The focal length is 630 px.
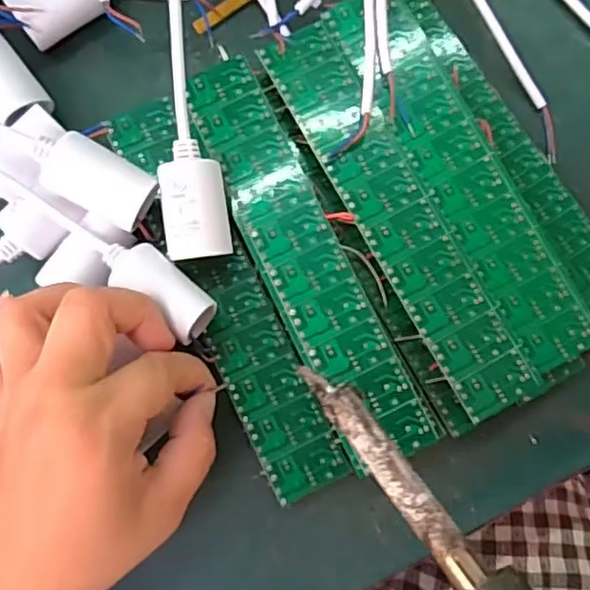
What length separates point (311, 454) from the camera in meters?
0.294

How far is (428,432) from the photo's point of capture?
274 mm

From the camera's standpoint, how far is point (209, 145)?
0.305 m

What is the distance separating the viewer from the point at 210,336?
30.3 cm

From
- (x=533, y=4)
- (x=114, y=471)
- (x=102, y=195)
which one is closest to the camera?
(x=114, y=471)

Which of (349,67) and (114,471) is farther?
(349,67)

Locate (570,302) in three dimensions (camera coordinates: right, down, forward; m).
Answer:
(0.130, 0.004, 0.289)

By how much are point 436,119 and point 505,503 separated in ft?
0.619

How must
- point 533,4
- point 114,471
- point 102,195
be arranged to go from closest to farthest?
1. point 114,471
2. point 102,195
3. point 533,4

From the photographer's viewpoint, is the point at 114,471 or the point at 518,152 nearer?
the point at 114,471

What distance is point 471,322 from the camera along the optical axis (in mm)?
288

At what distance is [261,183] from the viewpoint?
29.9 cm

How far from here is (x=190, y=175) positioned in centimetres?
28.0

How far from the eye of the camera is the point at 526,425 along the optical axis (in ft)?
1.012

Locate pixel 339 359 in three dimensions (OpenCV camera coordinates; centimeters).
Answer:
(2.1, 2.9, 28.4)

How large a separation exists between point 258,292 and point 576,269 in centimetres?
15.9

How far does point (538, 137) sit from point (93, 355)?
0.252 m

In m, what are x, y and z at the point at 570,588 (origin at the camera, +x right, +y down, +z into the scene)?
(0.174, 0.184, 0.384)

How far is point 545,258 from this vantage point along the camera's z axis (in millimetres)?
292

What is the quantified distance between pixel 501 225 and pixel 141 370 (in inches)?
6.91

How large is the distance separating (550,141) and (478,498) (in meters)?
0.191

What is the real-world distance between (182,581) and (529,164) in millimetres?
266

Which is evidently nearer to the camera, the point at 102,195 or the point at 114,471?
the point at 114,471
